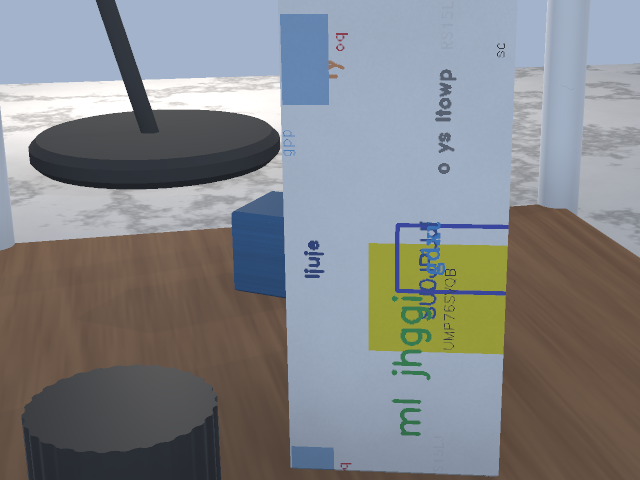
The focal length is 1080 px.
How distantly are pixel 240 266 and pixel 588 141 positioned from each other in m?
0.380

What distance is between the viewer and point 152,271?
0.475 m

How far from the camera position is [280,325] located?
0.414m

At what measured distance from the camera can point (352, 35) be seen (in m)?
0.271

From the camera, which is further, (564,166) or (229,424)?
(564,166)

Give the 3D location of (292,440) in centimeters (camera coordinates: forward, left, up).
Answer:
(30.8, 0.8, -5.7)

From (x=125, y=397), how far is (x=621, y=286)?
0.235m

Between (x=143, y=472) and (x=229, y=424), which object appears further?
(x=229, y=424)

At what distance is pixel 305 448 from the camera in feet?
1.012

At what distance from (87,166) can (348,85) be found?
0.396 metres

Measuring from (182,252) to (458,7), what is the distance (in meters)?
0.260

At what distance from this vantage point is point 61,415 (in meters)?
0.287

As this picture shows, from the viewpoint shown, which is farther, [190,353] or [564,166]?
[564,166]

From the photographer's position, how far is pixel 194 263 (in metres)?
0.484

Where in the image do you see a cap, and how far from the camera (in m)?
(124, 426), 0.280 m

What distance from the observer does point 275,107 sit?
87.9 centimetres

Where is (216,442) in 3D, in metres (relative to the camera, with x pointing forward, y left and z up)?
(0.293, 0.028, -0.055)

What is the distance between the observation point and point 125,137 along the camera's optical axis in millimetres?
699
